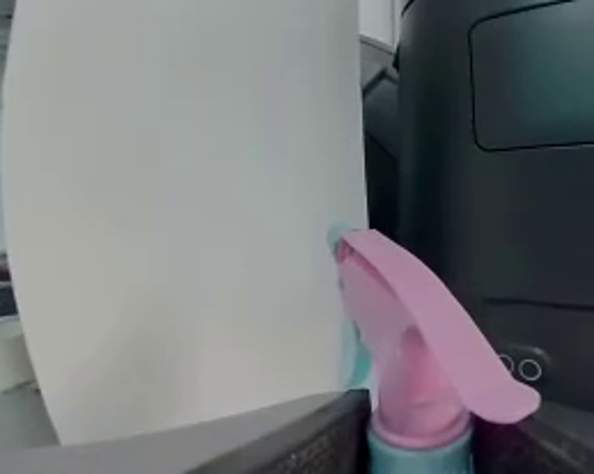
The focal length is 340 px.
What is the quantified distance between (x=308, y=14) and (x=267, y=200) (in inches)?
5.67

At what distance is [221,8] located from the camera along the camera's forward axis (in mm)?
206

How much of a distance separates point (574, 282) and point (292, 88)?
263 mm

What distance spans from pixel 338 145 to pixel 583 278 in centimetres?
22.2

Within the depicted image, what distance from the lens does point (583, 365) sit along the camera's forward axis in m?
0.209

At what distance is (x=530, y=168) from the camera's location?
0.738 feet

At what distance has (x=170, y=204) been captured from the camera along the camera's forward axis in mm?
206

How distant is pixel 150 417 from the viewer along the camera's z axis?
0.203 metres

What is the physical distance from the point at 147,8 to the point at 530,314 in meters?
0.348

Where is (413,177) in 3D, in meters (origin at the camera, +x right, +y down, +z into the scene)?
(0.111, -0.058, 0.321)

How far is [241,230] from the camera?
0.231m

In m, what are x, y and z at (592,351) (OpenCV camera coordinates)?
(0.226, 0.100, 0.202)

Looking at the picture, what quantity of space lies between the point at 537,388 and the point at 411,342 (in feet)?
0.830

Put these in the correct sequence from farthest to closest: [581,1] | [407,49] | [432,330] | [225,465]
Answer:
[407,49] → [581,1] → [432,330] → [225,465]

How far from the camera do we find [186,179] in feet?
0.686

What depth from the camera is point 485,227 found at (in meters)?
0.264

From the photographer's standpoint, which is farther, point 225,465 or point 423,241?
point 423,241

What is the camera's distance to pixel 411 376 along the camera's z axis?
8.7 cm

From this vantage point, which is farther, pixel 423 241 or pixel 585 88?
pixel 423 241

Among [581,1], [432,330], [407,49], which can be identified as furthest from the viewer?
[407,49]

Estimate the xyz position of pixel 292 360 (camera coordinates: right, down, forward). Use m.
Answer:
(-0.006, 0.090, 0.256)

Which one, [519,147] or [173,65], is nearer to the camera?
[173,65]

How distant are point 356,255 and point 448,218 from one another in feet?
0.716
